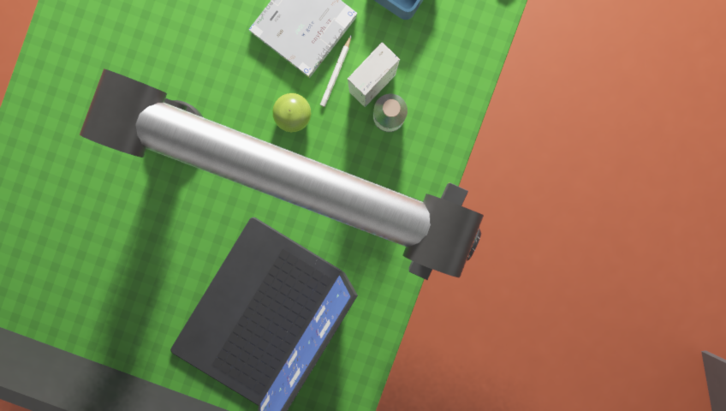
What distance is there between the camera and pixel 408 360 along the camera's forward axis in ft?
7.065

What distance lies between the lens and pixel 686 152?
7.015 feet

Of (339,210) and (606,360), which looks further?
(606,360)

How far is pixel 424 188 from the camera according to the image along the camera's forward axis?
1.351 meters

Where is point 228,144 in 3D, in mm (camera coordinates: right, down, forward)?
(-168, -76, 868)

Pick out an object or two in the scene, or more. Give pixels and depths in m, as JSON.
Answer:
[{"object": "box", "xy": [303, 29], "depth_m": 1.320}, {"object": "bottle", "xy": [389, 112], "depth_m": 1.210}]

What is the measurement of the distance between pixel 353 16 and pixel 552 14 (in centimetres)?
103.4

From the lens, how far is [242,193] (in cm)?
135.1

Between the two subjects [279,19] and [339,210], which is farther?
[279,19]

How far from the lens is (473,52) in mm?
1345

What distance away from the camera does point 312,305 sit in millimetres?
1343

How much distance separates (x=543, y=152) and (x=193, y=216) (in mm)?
1198

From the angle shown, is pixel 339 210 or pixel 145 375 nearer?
pixel 339 210

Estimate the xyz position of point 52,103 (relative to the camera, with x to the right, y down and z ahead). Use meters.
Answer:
(-0.602, -0.198, 1.348)

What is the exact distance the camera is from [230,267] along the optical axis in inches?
52.86

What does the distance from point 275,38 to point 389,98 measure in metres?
0.264

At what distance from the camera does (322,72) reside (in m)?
1.346

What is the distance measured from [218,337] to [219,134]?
59.6cm
